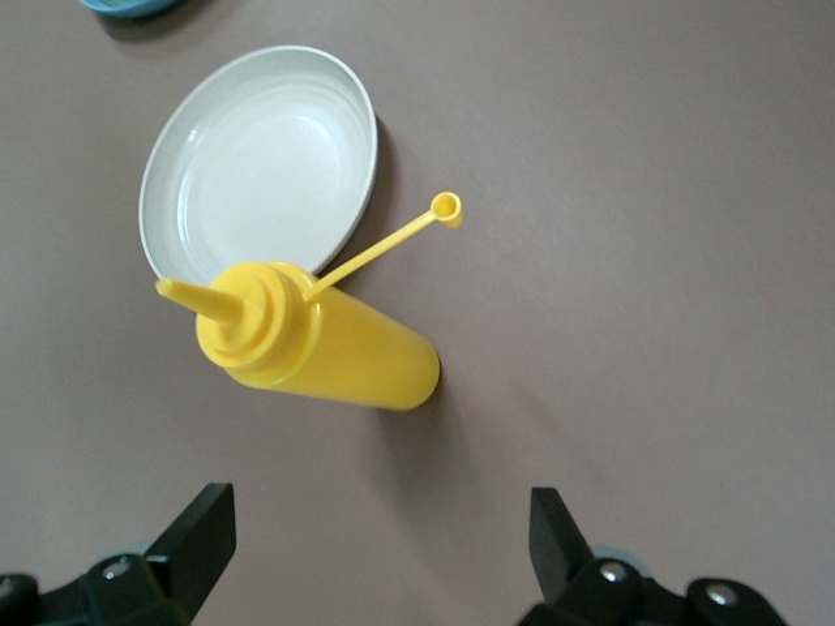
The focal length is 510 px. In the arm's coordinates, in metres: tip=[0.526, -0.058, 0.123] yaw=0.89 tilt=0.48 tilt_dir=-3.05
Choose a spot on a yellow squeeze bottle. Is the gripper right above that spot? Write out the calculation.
Yellow squeeze bottle: at (277, 325)
Going straight down, the gripper lands at: (476, 468)
Error right in the picture ≈ -0.030 m
Error up in the picture ≈ 0.055 m
Picture right, in the arm's axes = (cos(yaw), sin(yaw)) = (cos(0.89), sin(0.89)) = (0.629, 0.777)
Picture up, in the arm's axes = (-sin(yaw), cos(yaw)) = (-0.777, 0.629)
Move = error right * picture right + error up * picture up = -0.030 * (0.629, 0.777) + 0.055 * (-0.777, 0.629) = (-0.062, 0.011) m
Goal = tip + move = (0.526, -0.058) + (-0.062, 0.011) = (0.464, -0.047) m
Length of the move = sqrt((-0.062)^2 + 0.011^2) = 0.063 m
Lined up (within 0.02 m)? 0.063 >= 0.02, so no
